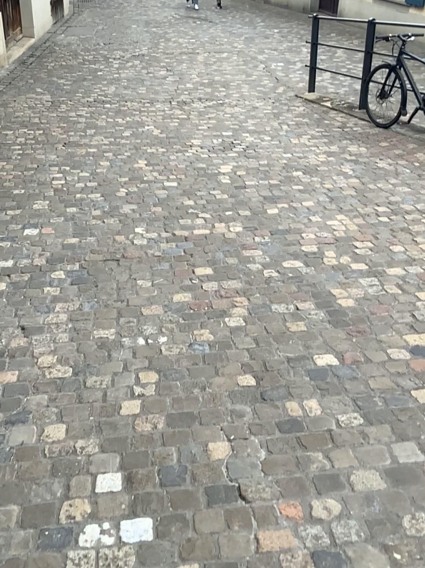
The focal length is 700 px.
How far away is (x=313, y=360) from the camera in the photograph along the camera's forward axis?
2814mm

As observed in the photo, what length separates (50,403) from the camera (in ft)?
8.38

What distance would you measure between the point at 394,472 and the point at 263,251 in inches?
73.9

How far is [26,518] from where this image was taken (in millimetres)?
2006

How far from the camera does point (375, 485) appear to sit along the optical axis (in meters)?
2.11

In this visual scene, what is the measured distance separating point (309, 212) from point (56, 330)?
1.98 metres

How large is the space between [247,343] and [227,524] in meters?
1.07

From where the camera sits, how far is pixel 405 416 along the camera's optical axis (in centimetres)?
244

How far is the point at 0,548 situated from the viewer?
1.90 m

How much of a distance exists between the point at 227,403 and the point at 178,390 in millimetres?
204

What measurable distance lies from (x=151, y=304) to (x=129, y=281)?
30 centimetres

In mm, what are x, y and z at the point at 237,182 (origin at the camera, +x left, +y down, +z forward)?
(-176, -716, 4907)

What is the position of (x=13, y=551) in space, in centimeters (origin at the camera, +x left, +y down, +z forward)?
(53, 71, 190)

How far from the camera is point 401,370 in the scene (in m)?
2.72

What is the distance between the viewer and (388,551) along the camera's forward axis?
6.15 ft

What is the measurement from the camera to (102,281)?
356cm

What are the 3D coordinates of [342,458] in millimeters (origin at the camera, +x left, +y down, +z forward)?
(-407, 546, 2228)
